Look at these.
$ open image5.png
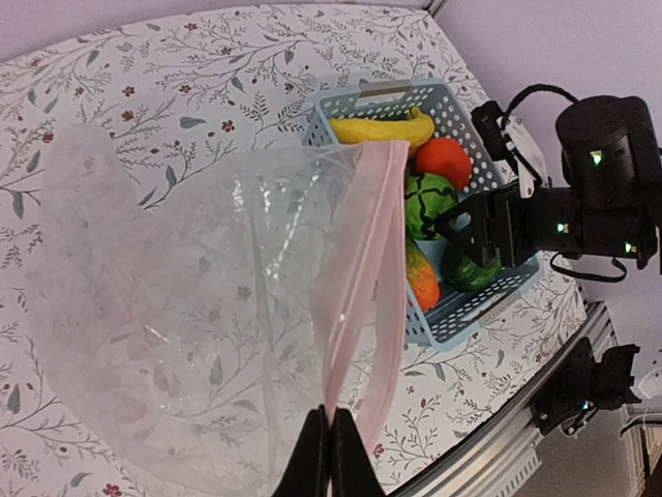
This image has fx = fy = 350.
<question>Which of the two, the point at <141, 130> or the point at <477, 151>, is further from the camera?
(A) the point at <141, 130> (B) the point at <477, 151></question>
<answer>B</answer>
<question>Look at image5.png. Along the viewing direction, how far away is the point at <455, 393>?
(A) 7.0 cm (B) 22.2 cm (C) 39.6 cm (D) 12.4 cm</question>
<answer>C</answer>
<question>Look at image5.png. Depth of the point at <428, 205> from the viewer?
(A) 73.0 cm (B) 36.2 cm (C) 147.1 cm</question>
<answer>B</answer>
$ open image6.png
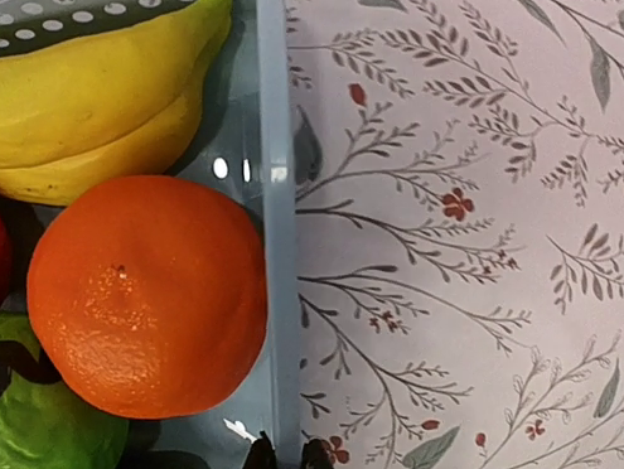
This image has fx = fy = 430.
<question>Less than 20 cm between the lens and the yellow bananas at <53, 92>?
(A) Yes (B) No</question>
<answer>A</answer>
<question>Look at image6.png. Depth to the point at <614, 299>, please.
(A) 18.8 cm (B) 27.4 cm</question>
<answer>A</answer>
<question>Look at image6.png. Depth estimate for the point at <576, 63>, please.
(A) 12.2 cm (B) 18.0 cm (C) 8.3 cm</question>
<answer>B</answer>
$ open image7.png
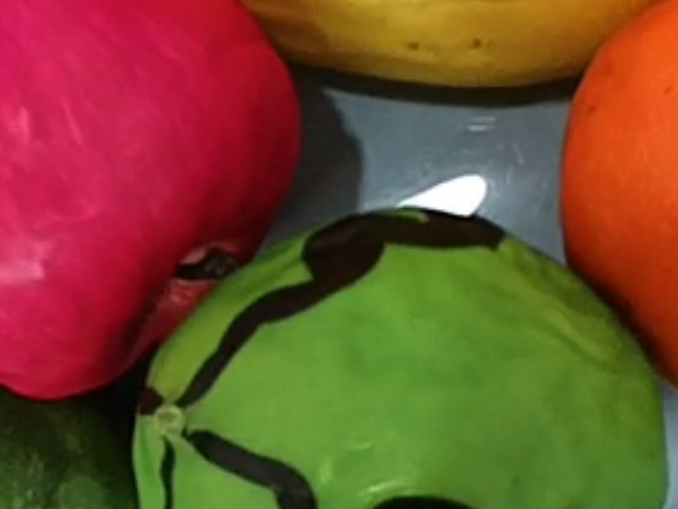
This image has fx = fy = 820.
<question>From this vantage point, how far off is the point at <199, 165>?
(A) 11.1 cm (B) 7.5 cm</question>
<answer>A</answer>
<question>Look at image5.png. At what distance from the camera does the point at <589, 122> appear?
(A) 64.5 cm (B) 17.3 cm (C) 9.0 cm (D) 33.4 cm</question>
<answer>B</answer>
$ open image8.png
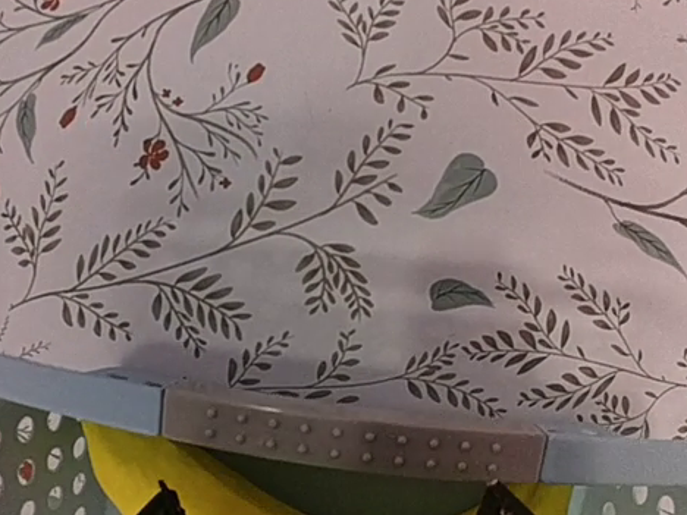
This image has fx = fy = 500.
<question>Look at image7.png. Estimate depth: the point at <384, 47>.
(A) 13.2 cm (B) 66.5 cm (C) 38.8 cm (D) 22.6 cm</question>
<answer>A</answer>
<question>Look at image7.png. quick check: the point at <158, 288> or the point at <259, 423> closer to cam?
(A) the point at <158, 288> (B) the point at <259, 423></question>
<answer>B</answer>
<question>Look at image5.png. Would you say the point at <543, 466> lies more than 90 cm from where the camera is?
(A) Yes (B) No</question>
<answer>B</answer>
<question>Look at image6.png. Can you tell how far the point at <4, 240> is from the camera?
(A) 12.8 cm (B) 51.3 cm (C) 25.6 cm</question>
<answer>A</answer>
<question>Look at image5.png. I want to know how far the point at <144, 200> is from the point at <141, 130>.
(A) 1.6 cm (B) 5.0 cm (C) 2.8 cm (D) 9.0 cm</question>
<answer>D</answer>
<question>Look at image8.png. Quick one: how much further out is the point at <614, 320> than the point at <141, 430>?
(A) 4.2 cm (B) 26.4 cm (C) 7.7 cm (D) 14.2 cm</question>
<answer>C</answer>
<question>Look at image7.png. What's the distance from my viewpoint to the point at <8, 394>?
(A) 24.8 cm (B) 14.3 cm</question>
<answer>B</answer>
